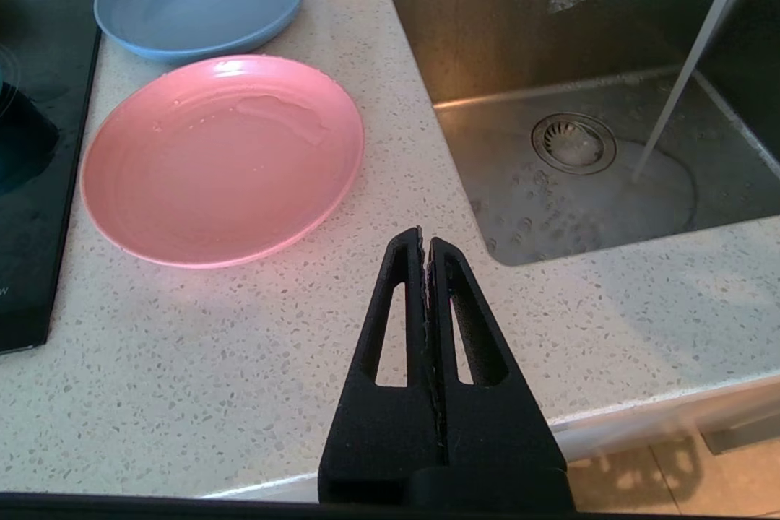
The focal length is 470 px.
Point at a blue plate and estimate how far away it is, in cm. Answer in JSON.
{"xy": [175, 31], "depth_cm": 44.9}
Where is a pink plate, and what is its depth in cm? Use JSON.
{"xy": [220, 167], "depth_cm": 36.4}
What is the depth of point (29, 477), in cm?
25.0
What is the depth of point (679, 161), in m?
0.641
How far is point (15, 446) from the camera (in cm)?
25.9
